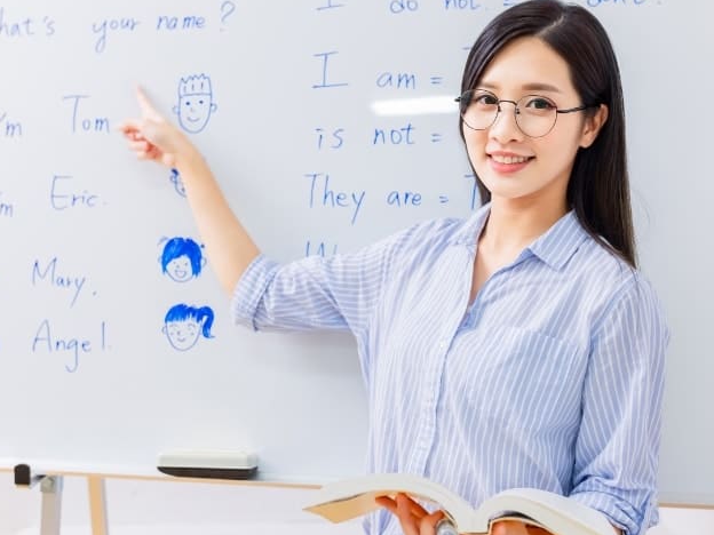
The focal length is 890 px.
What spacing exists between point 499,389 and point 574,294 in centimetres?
14

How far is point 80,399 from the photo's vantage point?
137 centimetres

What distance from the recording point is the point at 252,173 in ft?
4.39

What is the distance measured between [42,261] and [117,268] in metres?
0.12

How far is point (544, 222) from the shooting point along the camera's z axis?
1.12m

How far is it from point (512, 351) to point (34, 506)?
1.58 meters

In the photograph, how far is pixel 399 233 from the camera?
48.8 inches

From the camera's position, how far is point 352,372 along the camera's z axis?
133cm

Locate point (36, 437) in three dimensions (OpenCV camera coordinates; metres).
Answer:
(-0.50, 0.26, 1.38)

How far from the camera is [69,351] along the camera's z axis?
1370 mm

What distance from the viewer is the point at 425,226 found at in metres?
1.24

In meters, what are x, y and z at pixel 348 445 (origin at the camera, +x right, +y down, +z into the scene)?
(-0.01, 0.27, 1.33)

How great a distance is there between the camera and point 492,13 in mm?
1273

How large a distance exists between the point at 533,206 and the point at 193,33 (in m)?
0.58

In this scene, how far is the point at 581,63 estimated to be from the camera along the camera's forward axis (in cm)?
104

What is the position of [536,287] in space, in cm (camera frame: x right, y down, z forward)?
(21, 2, 107)

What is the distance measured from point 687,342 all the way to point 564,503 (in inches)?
17.5

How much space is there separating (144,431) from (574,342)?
2.25 feet
